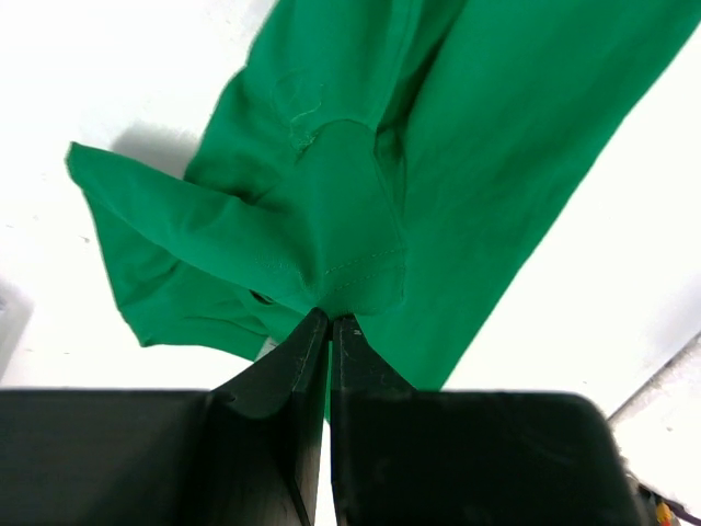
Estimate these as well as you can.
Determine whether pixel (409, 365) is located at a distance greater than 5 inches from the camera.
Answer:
yes
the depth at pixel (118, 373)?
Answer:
13.0 inches
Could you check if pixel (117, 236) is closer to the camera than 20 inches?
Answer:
yes
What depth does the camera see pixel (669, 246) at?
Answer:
11.6 inches
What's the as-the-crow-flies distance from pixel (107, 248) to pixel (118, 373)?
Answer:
4.2 inches
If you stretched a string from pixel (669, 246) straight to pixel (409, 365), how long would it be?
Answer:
7.9 inches
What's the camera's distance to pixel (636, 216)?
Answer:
11.3 inches
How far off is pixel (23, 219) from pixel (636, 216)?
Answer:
16.4 inches
